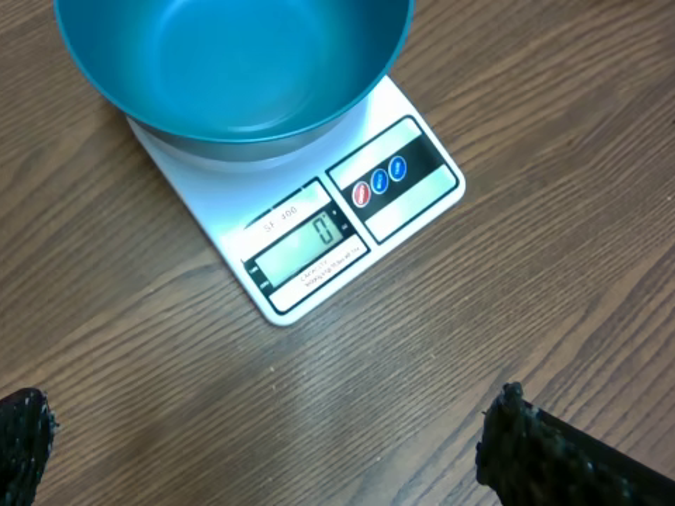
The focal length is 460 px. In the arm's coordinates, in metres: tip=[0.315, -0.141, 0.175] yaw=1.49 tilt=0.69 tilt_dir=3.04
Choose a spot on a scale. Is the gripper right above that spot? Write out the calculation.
Scale: at (305, 212)
Spot straight below the gripper: (267, 381)
Offset right in the image ~ 0.022 m
Offset up in the image ~ 0.097 m
Image right, in the arm's axes = (cos(yaw), sin(yaw)) = (cos(1.49), sin(1.49)) = (0.081, 0.997)
Image up, in the arm's axes = (-sin(yaw), cos(yaw)) = (-0.997, 0.081)
Move = offset right * image right + offset up * image up = 0.022 * (0.081, 0.997) + 0.097 * (-0.997, 0.081) = (-0.095, 0.030) m
Target = tip + move = (0.315, -0.141) + (-0.095, 0.030) = (0.220, -0.111) m
Length of the move = sqrt((-0.095)**2 + 0.030**2) = 0.100 m
Lined up (within 0.02 m)? 0.100 >= 0.02, so no
